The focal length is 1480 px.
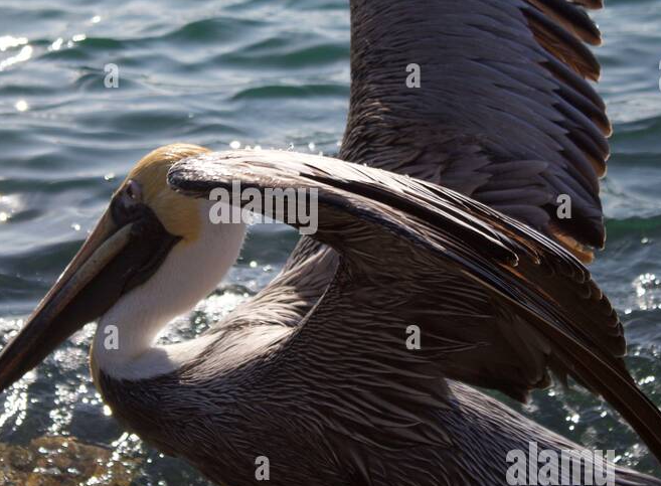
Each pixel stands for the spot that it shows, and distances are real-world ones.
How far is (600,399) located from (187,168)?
2.86 meters

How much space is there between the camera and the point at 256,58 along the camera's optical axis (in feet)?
28.9

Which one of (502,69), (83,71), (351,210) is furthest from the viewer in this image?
(83,71)

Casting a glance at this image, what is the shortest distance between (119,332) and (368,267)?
1251 mm

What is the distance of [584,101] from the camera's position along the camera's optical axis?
5.06 m

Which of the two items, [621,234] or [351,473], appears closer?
[351,473]

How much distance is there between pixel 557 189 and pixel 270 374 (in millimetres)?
1142

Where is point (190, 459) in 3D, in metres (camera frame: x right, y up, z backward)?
(-0.45, -0.69, -4.69)

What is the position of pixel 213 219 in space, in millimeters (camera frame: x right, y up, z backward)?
(-386, 77, -4879)

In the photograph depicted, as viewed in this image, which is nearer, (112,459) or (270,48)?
(112,459)

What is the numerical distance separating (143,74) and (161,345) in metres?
3.64

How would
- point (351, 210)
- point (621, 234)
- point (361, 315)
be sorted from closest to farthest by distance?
point (351, 210) → point (361, 315) → point (621, 234)

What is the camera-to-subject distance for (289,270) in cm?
517

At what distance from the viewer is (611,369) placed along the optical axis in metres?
3.49

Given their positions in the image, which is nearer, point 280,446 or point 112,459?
point 280,446

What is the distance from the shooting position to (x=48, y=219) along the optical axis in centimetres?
709

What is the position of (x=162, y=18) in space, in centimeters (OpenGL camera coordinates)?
(-105, 141, -925)

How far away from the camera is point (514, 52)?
16.6 feet

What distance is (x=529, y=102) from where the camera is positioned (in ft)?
16.4

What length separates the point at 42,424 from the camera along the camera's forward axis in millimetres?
5727

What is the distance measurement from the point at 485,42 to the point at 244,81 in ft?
11.8

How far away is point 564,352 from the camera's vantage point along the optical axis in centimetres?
349

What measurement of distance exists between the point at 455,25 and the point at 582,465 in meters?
1.56
